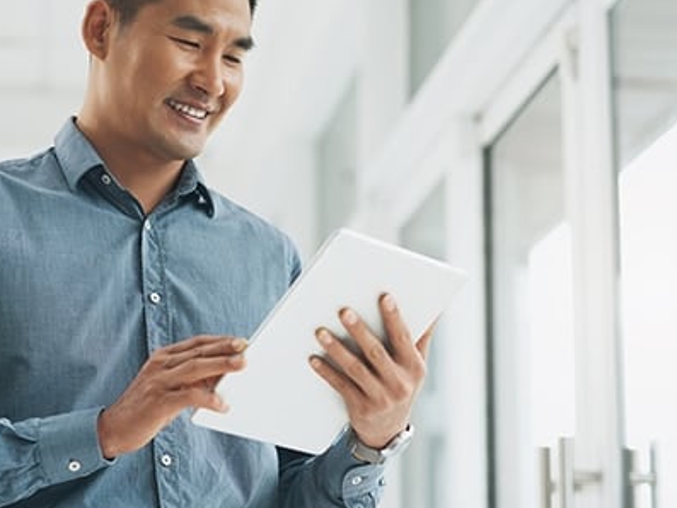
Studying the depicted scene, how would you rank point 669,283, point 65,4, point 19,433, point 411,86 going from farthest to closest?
point 65,4, point 411,86, point 669,283, point 19,433

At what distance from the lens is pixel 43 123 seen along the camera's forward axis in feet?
19.1

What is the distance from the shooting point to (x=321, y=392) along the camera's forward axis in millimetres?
1526

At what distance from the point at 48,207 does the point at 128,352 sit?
0.58ft

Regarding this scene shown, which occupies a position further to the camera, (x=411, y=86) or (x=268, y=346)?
(x=411, y=86)

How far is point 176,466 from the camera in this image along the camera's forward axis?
1557 millimetres

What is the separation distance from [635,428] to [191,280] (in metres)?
0.95

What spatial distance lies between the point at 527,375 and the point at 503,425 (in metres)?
0.19

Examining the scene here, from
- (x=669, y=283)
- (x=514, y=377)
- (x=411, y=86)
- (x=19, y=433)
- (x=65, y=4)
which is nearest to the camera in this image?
(x=19, y=433)

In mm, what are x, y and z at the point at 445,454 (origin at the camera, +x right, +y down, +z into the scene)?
(229, 427, 3487)

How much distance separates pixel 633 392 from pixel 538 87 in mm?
758

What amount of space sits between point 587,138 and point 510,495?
31.5 inches

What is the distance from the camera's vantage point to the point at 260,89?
215 inches

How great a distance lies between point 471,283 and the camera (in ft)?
10.7

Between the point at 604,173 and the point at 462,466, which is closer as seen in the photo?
the point at 604,173

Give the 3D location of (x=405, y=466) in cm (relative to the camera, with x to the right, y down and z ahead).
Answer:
(16, 50, 388)

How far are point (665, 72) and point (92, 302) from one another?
1085 mm

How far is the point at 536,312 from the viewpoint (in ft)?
9.58

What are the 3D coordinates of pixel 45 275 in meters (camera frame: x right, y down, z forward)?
(-0.29, 0.02, 1.58)

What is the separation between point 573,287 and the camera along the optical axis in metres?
2.61

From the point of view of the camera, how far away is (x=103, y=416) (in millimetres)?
1433

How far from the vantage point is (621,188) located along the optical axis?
249 centimetres

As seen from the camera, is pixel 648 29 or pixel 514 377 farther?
pixel 514 377
